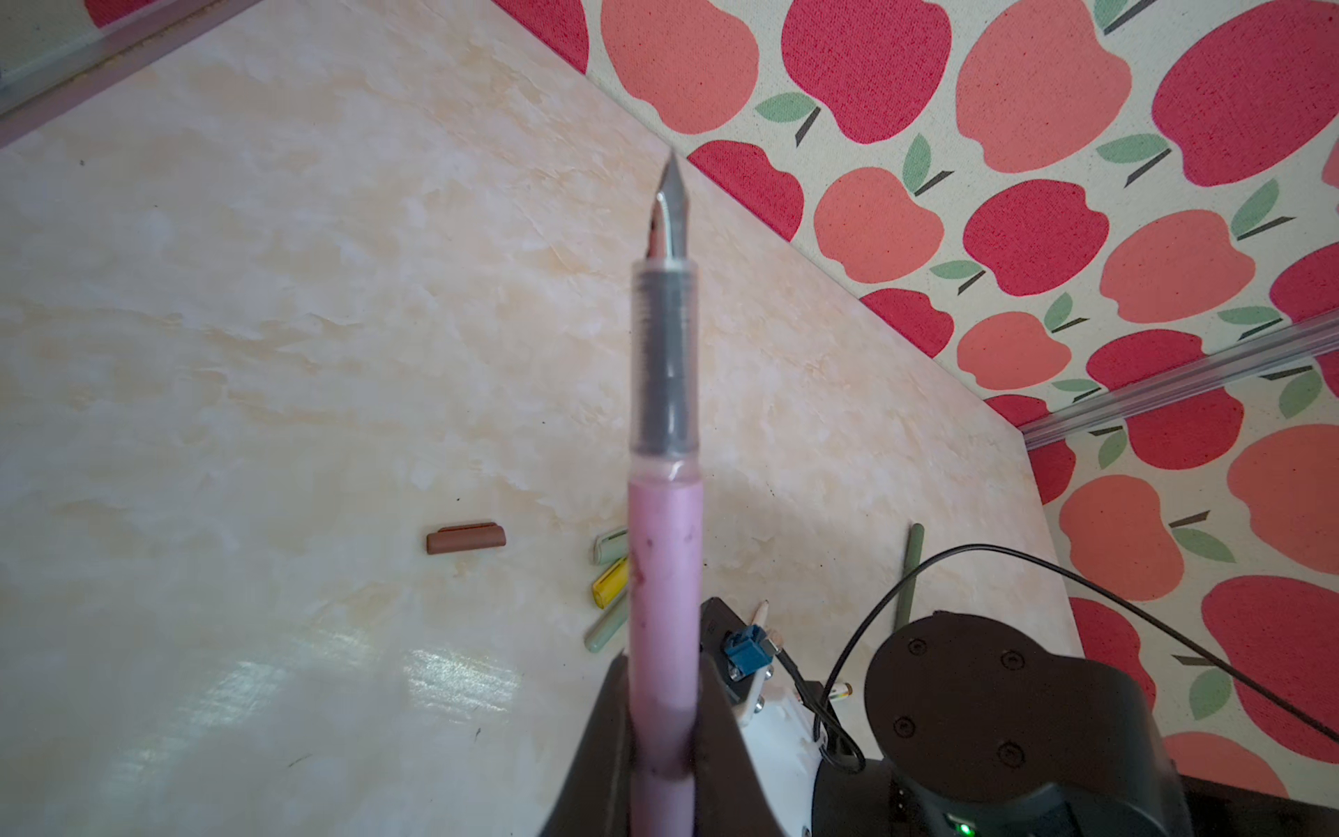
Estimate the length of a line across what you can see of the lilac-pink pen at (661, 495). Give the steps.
True span: about 1.1 cm
Endpoints: (628, 495), (702, 495)
Span in pixels = 702 - 628 = 74 px
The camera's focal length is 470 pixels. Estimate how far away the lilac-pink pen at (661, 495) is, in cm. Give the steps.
Distance = focal length * true span / span in pixels = 470 * 1.1 / 74 = 7.0 cm
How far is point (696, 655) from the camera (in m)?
0.075
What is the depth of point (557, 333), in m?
0.373
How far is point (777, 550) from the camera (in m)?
0.413
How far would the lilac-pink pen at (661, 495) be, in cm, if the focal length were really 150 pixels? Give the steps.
Distance = focal length * true span / span in pixels = 150 * 1.1 / 74 = 2.2 cm
